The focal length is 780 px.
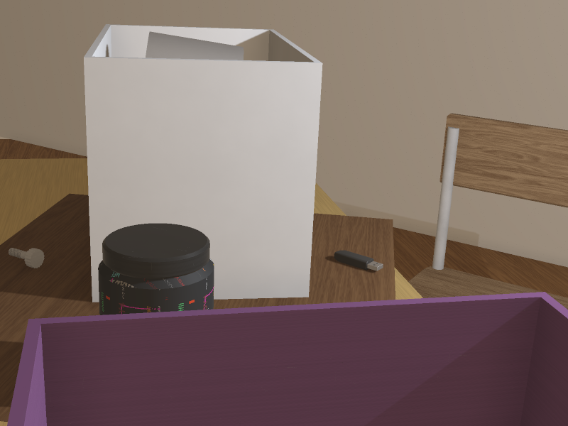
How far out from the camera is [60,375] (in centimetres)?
41.8

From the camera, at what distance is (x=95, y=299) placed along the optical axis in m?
0.710

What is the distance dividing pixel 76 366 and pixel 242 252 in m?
0.312

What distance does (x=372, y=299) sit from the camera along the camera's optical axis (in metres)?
0.744

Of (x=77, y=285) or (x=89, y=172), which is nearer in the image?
(x=89, y=172)

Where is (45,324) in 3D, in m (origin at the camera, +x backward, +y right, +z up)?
(-0.407, -0.124, -0.058)

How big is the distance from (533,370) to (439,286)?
1.402 metres

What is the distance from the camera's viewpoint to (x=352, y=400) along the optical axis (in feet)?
1.518

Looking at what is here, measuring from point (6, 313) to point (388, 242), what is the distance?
0.423m

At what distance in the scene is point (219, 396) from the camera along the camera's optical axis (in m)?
0.443

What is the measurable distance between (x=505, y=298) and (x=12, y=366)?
0.370m

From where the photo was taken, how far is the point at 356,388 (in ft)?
1.512

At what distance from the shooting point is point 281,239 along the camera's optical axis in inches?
28.32

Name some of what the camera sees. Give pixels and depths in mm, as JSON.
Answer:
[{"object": "plug", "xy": [357, 260], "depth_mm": 814}, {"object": "bolt", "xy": [30, 257], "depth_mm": 770}]

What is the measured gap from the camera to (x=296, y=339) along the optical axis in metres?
0.442

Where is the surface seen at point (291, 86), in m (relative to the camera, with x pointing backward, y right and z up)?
(-0.676, 0.006, 0.109)

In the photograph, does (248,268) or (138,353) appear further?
(248,268)

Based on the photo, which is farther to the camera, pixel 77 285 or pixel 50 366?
pixel 77 285
